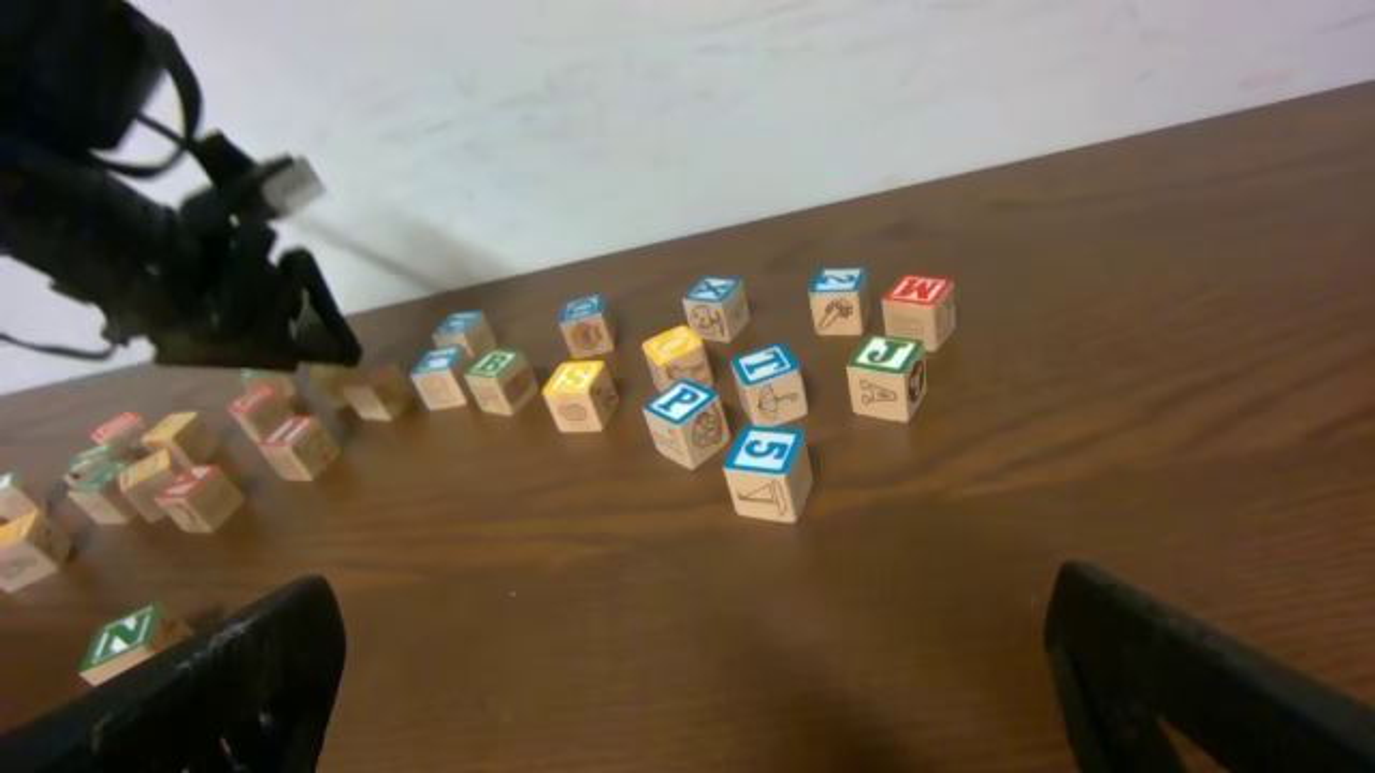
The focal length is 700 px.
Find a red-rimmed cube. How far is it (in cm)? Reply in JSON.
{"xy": [203, 497], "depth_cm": 41.5}
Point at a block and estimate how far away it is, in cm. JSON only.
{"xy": [765, 462], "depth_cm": 30.3}
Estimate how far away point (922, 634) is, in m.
0.25
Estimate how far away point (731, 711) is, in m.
0.25
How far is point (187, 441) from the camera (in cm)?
48.3
